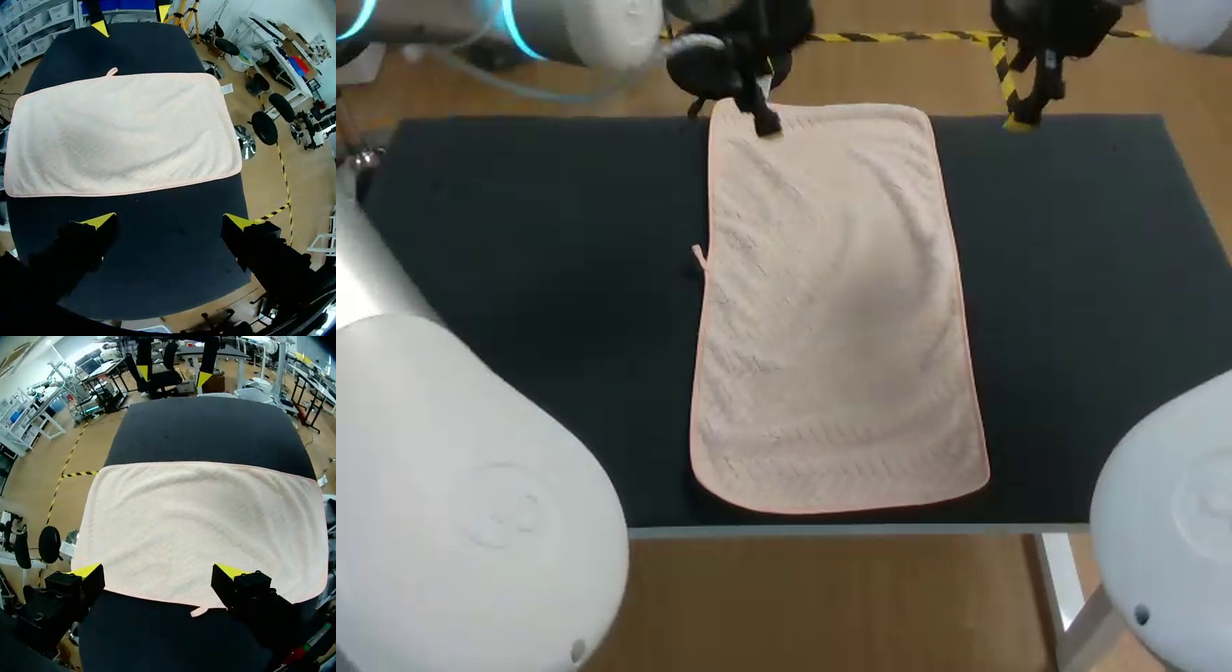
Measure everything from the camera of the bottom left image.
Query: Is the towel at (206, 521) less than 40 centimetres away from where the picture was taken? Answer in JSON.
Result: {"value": true}
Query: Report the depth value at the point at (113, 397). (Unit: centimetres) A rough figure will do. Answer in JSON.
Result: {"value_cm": 178}
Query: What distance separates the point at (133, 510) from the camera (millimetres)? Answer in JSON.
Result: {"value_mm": 345}
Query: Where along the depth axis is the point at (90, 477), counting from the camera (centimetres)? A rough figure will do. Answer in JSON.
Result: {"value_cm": 139}
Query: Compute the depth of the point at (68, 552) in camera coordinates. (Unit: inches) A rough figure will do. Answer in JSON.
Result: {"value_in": 12}
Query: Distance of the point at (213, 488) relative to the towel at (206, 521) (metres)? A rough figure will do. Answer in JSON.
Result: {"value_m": 0.08}
